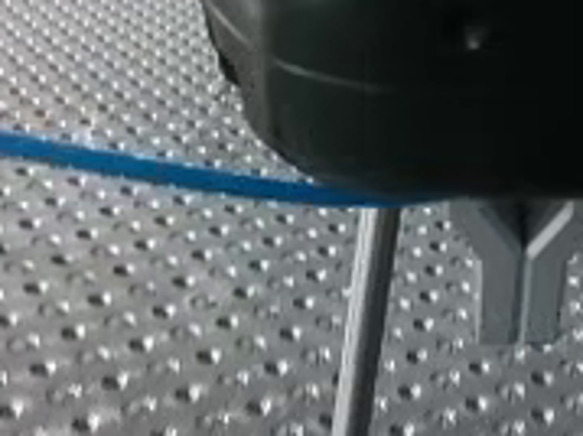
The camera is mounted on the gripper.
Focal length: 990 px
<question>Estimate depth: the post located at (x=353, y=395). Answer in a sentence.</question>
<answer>The photo places the post located at (x=353, y=395) at a depth of 20.3 cm.</answer>
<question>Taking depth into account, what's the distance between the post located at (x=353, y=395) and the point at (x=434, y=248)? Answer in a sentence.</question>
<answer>The 3D distance between the post located at (x=353, y=395) and the point at (x=434, y=248) comes to 18.4 cm.</answer>
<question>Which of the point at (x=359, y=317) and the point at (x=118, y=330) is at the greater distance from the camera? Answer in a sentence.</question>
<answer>Between the point at (x=118, y=330) and the point at (x=359, y=317), the one that lies farther from the camera is the point at (x=118, y=330).</answer>
